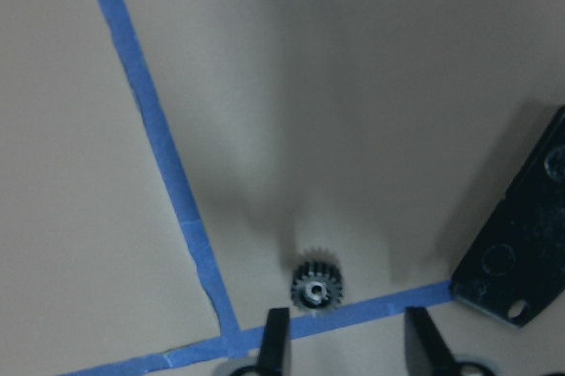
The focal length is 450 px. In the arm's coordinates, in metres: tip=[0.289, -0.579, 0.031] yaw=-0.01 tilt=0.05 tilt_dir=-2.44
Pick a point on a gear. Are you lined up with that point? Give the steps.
Gear: pixel (316, 281)
Where the gripper would land: (344, 298)
Gap right in the picture ≈ -0.012 m
Gap up in the picture ≈ 0.009 m
Picture right, in the arm's axes = (cos(yaw), sin(yaw)) = (cos(-0.01), sin(-0.01)) = (1.000, -0.010)
Picture up, in the arm's axes = (-sin(yaw), cos(yaw)) = (0.010, 1.000)
Move = gap right * picture right + gap up * picture up = -0.012 * (1.000, -0.010) + 0.009 * (0.010, 1.000) = (-0.012, 0.009) m
Goal = tip + move = (0.289, -0.579) + (-0.012, 0.009) = (0.277, -0.570) m
Length of the move = sqrt((-0.012)^2 + 0.009^2) = 0.015 m
Lined up (within 0.02 m)? 0.015 < 0.02, so yes
